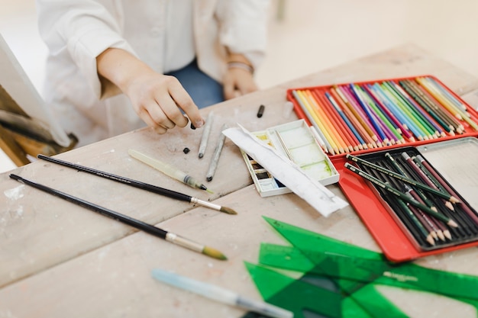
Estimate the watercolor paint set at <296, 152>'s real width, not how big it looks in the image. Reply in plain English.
I'd estimate 10.2 centimetres.
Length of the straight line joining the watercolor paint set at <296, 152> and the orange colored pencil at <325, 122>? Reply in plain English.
The distance is about 7.4 centimetres.
